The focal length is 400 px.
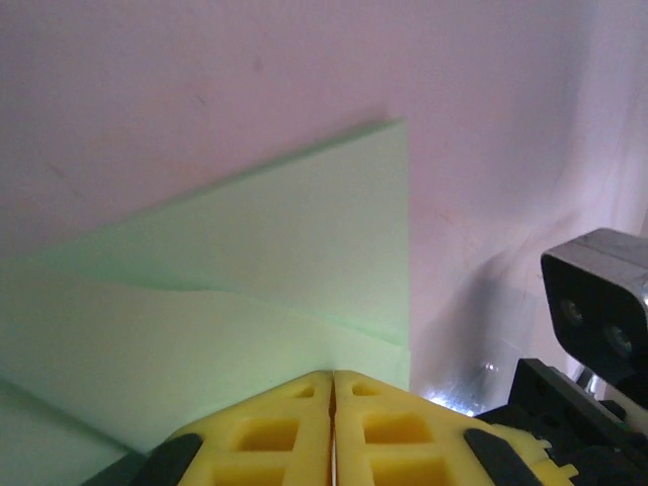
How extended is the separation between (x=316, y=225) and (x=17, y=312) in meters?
0.049

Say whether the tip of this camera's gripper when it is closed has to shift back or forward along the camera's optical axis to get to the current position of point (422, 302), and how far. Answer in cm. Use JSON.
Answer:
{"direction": "forward", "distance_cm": 2.7}

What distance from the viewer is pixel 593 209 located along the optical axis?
0.879 ft

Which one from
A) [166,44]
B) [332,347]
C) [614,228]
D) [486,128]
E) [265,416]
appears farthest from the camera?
[614,228]

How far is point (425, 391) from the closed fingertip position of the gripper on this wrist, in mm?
59

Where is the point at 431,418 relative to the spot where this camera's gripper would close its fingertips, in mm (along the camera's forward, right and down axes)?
(-25, 17, -5)

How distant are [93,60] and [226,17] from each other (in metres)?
0.019

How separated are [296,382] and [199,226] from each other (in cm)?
4.1

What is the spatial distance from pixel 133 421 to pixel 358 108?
6.8cm

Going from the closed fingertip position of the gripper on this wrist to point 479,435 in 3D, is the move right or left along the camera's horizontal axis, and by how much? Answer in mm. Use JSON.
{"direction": "right", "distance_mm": 23}

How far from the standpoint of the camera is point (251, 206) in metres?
0.067

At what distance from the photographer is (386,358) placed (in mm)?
113

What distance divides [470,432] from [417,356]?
65 millimetres

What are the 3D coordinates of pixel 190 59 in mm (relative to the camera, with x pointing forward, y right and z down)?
(54, -18, -25)

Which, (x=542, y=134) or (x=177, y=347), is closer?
(x=177, y=347)

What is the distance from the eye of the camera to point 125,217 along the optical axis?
0.053 metres

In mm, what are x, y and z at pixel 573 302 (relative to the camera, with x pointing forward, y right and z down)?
(127, 80, 19)

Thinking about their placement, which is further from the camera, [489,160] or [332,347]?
[489,160]

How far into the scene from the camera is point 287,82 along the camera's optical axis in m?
0.066

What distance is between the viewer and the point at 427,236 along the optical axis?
11.3 centimetres

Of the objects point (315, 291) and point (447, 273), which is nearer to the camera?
point (315, 291)

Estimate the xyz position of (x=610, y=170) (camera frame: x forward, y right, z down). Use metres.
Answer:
(0.274, 0.199, -0.050)

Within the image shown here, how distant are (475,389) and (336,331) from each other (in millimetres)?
118

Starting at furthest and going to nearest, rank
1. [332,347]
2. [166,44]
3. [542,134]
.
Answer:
[542,134]
[332,347]
[166,44]

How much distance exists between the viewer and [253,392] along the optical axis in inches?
3.08

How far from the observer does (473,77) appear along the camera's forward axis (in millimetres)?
109

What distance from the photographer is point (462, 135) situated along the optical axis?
11.2 cm
